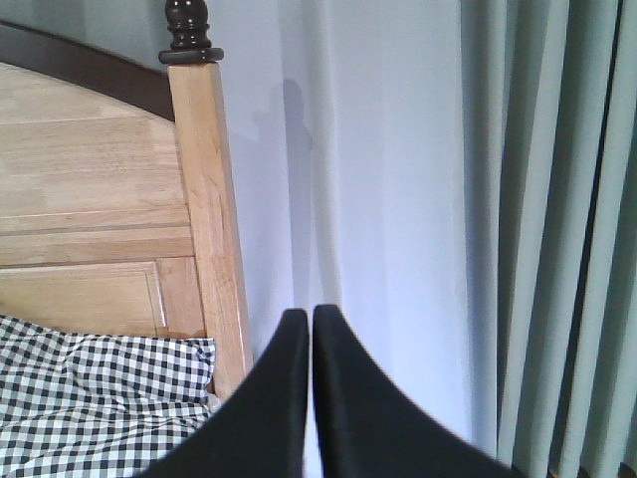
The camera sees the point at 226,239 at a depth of 0.765 m.
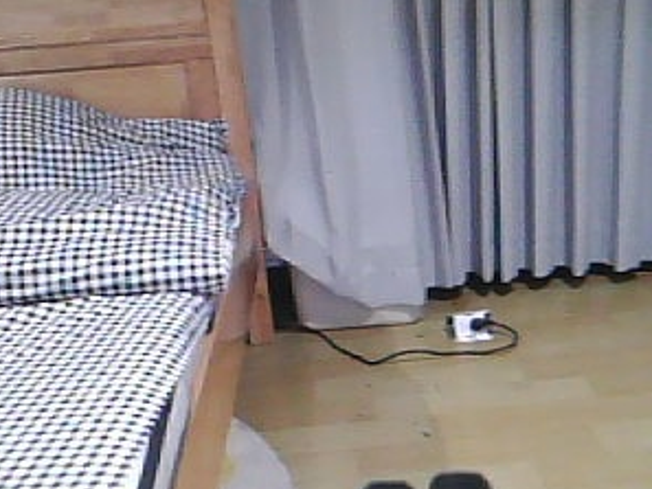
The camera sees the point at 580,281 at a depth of 3.082 m.
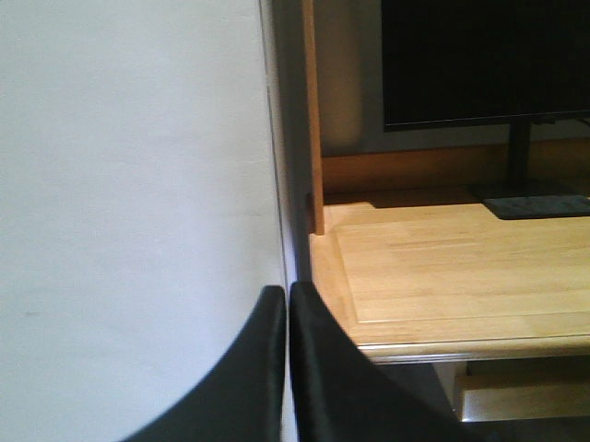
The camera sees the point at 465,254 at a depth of 0.657 m.
